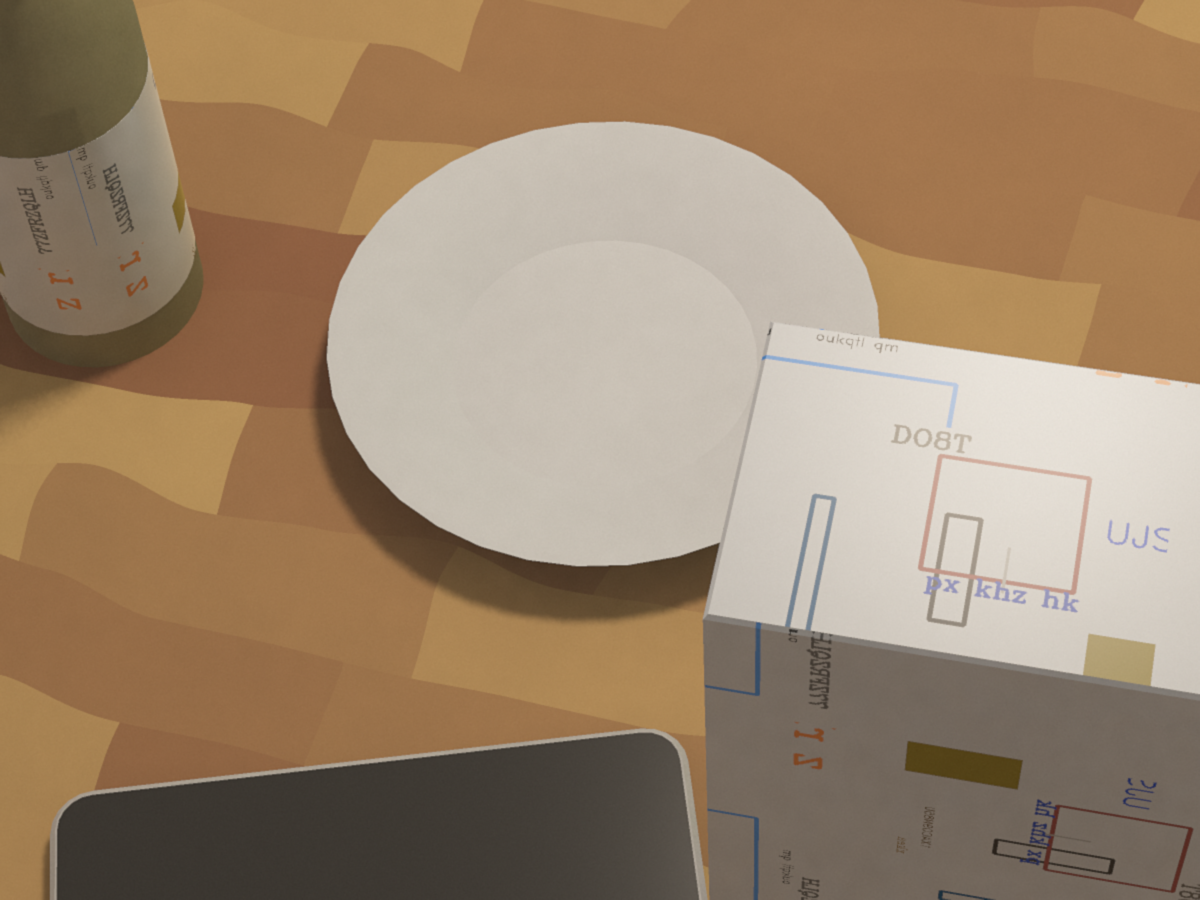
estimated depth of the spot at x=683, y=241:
0.79 m
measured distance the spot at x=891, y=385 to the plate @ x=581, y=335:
0.28 m
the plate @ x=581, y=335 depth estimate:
0.77 m
